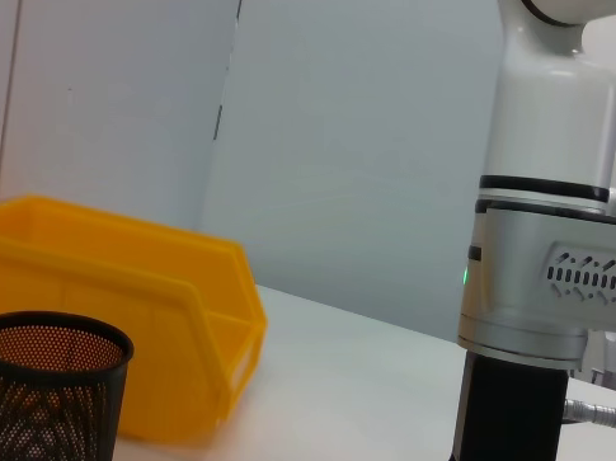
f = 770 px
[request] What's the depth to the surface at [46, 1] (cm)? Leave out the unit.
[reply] 58.2
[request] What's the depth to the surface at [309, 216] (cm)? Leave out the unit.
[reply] 96.3
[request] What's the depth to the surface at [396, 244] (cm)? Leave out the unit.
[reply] 96.4
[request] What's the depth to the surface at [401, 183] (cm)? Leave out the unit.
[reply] 94.6
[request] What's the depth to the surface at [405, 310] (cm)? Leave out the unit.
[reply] 98.3
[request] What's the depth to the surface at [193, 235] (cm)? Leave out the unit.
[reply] 61.3
